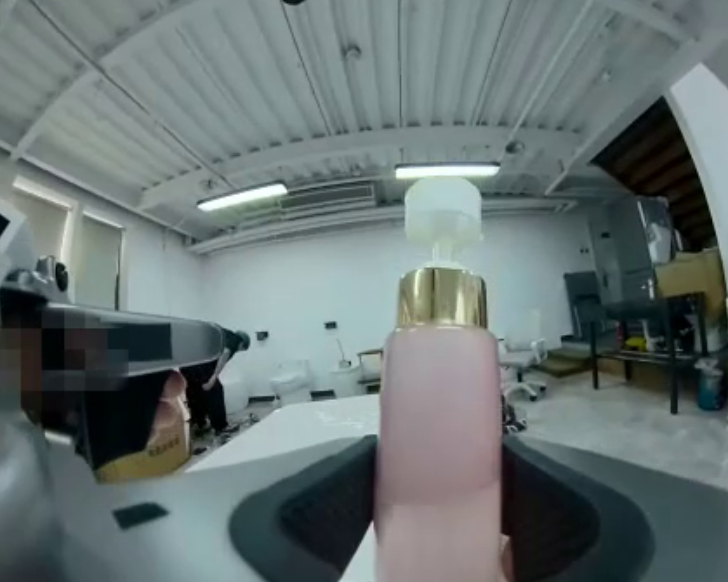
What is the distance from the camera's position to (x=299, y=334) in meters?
4.301

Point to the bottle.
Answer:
(440, 423)

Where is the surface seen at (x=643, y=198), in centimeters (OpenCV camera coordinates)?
(291.3, -111.7, 172.9)

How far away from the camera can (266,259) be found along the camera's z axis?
4.560 metres

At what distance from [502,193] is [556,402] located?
3417 mm

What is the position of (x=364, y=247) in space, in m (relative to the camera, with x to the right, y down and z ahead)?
(-0.011, -0.699, 4.276)

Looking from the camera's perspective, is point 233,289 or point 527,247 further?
point 233,289

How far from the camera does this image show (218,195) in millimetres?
3184

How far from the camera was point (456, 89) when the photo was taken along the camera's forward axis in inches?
78.87

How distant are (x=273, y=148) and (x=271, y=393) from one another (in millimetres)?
3583

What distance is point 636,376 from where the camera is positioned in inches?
64.35

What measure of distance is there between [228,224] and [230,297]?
125.3 centimetres

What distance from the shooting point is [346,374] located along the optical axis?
10.944ft

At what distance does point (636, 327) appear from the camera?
1773mm

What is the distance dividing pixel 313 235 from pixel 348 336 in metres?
1.755

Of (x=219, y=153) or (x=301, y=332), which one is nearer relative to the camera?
(x=219, y=153)

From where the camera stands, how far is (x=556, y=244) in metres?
3.714

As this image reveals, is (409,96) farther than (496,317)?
No

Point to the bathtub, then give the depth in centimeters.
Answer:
(294, 426), 106.9 centimeters
